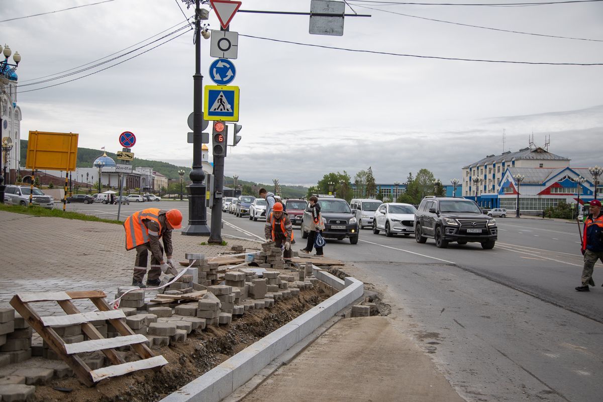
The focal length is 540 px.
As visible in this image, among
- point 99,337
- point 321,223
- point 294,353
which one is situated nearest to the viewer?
point 99,337

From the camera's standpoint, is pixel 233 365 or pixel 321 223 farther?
pixel 321 223

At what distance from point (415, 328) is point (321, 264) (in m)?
5.65

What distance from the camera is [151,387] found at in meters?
4.04

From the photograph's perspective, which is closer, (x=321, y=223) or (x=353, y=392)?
(x=353, y=392)

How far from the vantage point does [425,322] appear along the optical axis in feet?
23.9

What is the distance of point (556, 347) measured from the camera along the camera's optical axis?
6.11 meters

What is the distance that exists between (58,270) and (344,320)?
5.00 meters

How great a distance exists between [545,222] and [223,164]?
4891 centimetres

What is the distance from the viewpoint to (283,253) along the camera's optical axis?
1121 cm

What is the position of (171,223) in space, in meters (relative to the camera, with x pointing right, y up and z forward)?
(-1.73, -0.30, 7.13)

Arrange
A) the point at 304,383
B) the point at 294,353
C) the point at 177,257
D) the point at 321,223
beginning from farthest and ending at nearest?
the point at 321,223
the point at 177,257
the point at 294,353
the point at 304,383

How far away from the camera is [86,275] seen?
28.0 feet

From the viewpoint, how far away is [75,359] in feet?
11.8

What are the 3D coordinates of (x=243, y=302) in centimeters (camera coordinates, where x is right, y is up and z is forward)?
(-71, -124, 658)

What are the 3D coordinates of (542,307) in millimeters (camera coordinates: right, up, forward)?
(3811, -1686, 8477)

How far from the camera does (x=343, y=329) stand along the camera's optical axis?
6.72 metres

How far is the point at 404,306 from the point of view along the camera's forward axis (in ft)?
27.6

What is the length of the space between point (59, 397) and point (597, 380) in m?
4.54

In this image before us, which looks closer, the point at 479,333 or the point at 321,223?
the point at 479,333

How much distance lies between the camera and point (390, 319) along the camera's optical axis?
24.5 ft

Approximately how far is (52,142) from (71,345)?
2493 centimetres

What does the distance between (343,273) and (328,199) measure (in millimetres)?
11037
